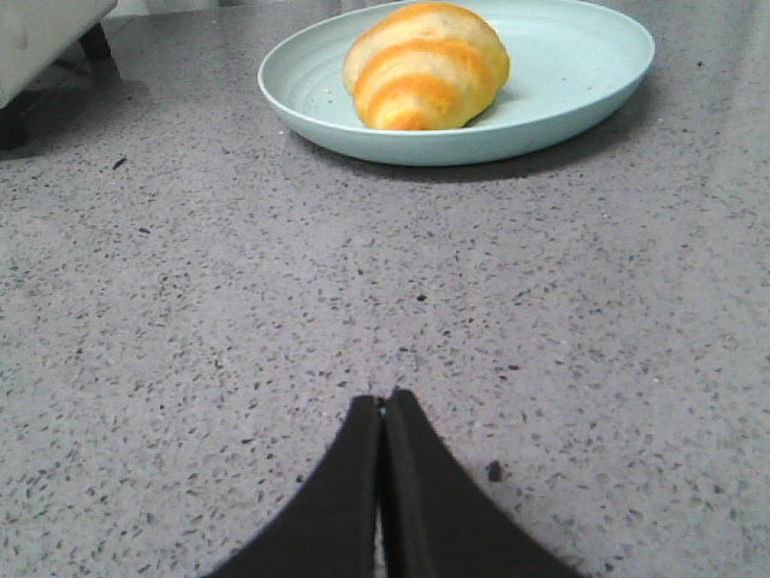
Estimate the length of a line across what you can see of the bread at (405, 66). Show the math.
Actual span ≈ 8.2 cm
Endpoints: (343, 66), (509, 66)
Span in the image = 509 − 343 = 166 px
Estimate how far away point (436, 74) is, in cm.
26.4
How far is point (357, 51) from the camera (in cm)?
29.1
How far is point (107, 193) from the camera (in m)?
0.280
